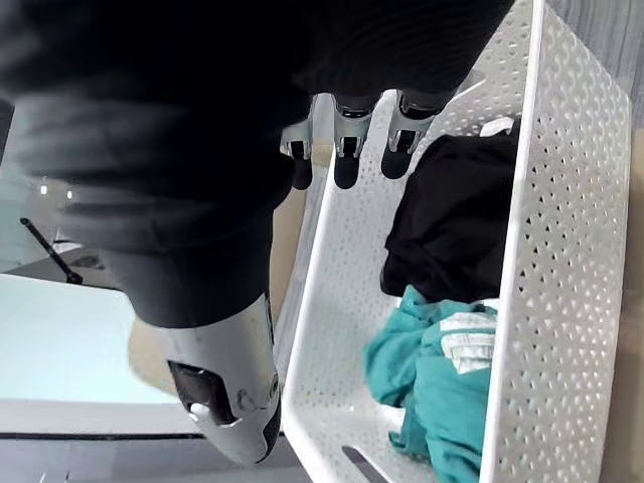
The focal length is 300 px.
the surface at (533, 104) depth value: 16.2 centimetres.
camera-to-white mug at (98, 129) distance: Not in frame.
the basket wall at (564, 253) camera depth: 17.0 centimetres.
